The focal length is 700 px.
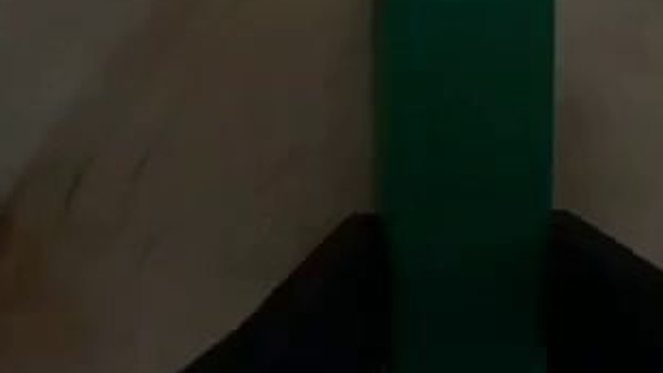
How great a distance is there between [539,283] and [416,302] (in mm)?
17

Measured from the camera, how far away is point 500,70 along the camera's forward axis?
0.279 ft

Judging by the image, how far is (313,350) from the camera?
66 millimetres

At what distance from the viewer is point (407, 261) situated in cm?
8.9

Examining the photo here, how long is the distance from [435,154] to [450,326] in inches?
0.86

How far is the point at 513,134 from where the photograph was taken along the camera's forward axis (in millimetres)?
87

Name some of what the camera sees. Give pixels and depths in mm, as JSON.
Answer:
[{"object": "green block", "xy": [461, 95], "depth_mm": 86}]

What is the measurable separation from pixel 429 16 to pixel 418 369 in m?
0.045

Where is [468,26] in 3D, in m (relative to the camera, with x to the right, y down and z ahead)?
(0.017, -0.020, 0.085)

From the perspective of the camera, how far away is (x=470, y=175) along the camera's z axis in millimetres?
88

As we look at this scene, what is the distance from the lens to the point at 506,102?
8.6cm

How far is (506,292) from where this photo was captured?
3.56 inches

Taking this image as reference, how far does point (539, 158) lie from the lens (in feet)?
0.288

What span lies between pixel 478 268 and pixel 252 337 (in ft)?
0.110

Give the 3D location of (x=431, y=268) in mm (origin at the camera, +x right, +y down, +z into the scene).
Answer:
(13, 10, 89)
